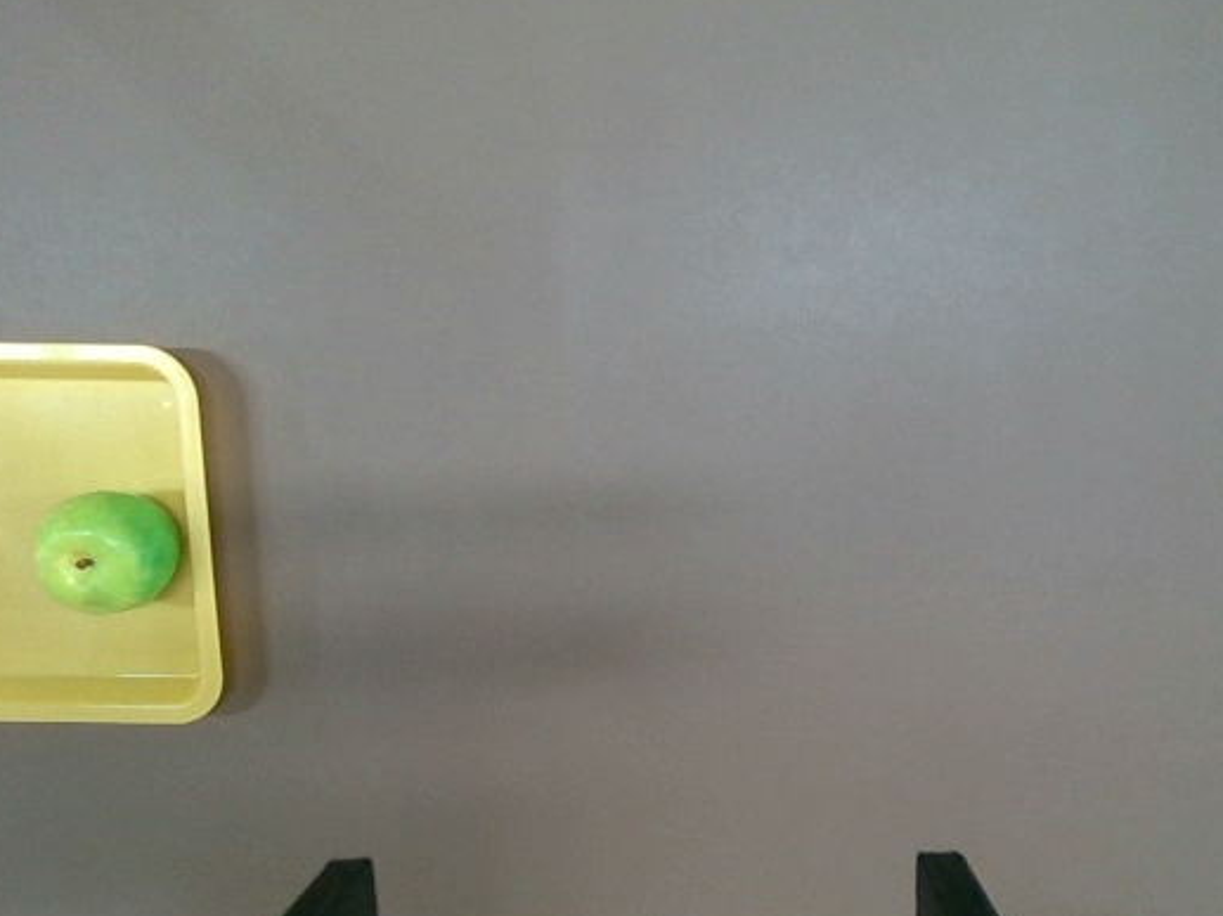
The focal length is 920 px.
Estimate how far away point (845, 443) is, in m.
0.63
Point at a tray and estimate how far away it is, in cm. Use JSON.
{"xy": [195, 680], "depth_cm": 66.5}
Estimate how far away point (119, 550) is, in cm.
58.6
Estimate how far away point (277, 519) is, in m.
0.65
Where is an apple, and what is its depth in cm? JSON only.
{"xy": [109, 552], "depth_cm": 58.6}
